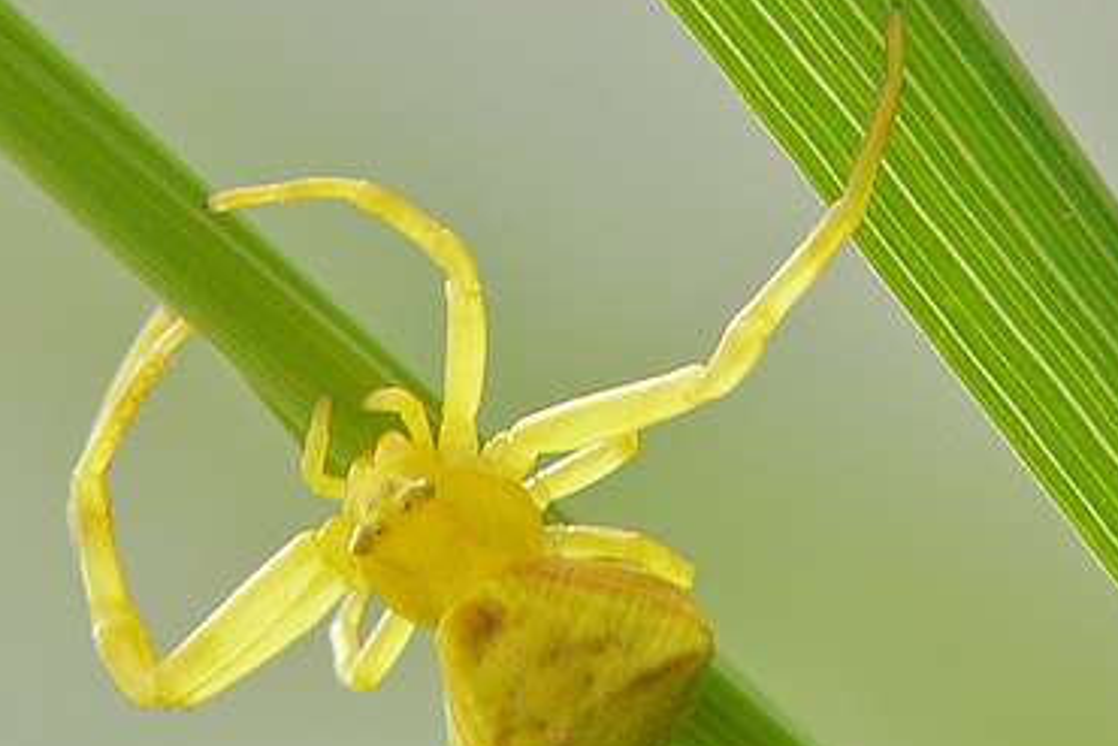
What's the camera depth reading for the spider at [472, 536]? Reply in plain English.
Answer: It's roughly 4.0 centimeters from the lens.
